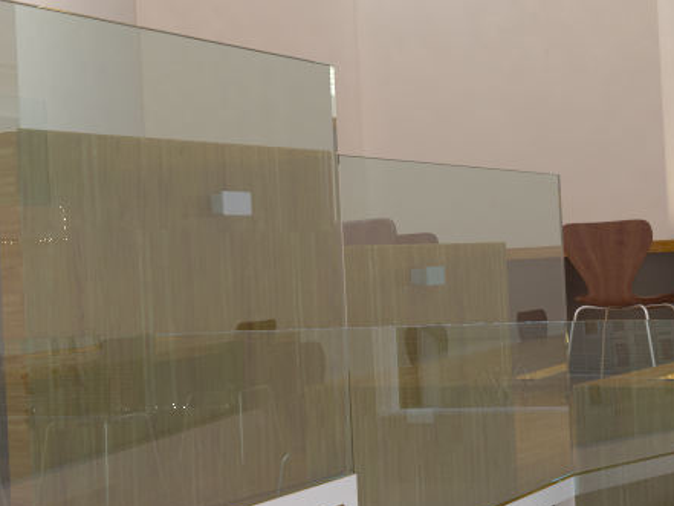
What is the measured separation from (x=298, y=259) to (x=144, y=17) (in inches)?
213

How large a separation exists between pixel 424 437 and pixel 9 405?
1.17m

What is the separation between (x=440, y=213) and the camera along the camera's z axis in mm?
2892

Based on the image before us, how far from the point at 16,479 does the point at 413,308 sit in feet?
3.74

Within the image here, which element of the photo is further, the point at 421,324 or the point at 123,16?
the point at 123,16

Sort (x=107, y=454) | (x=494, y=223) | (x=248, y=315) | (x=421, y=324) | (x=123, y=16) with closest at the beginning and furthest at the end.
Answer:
(x=107, y=454) < (x=248, y=315) < (x=421, y=324) < (x=494, y=223) < (x=123, y=16)

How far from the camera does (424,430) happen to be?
2.78 meters

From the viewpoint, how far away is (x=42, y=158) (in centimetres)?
187

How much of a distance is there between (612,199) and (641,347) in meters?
4.98

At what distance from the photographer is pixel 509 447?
10.3ft

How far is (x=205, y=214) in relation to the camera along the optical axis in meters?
2.18

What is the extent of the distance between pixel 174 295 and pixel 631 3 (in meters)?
6.48

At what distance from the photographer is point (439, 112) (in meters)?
8.87

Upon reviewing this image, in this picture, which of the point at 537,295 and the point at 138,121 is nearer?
the point at 138,121

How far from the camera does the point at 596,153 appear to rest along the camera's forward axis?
27.0ft

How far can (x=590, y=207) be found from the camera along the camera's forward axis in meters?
8.25

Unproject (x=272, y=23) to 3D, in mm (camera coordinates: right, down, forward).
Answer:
(-400, -1435, 8487)

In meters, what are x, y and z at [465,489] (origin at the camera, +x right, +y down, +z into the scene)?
(0.28, 0.51, 2.93)

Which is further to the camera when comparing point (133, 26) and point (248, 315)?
point (248, 315)

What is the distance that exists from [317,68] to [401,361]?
2.04 feet

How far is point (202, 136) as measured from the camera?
86.1 inches

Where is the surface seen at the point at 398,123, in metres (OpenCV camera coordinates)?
(0.41, -0.87, 9.06)

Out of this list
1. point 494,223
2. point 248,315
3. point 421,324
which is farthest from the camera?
point 494,223
